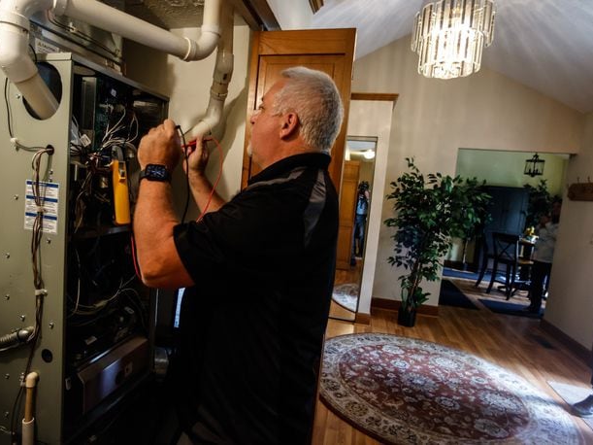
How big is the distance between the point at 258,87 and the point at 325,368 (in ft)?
6.97

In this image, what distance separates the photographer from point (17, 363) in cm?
106

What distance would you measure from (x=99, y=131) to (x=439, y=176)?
11.1 feet

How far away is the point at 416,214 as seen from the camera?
3536 mm

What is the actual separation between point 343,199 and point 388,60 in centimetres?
268

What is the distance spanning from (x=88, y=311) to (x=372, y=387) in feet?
6.67

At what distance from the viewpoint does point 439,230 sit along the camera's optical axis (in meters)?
3.54

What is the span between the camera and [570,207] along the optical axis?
12.4 ft

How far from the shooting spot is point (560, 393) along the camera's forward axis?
2.62 meters

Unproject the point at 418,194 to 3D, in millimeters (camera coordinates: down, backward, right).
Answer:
(-294, -3565, 1298)

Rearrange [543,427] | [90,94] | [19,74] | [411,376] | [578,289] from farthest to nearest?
[578,289], [411,376], [543,427], [90,94], [19,74]

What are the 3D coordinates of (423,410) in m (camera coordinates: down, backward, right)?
(1.26, -2.26, 0.85)

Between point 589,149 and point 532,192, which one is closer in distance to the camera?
point 589,149

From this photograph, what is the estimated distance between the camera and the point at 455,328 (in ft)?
12.4

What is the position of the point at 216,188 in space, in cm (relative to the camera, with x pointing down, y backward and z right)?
(-18, -176, -41)

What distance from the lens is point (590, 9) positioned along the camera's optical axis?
2.32 meters

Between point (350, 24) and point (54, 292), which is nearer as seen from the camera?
point (54, 292)

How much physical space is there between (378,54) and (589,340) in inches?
146

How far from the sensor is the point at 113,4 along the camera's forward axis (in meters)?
1.49

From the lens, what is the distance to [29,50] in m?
0.94

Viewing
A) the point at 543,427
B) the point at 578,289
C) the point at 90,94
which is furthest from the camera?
the point at 578,289

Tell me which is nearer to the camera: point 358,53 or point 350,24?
point 350,24

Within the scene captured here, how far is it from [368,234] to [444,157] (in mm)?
1375
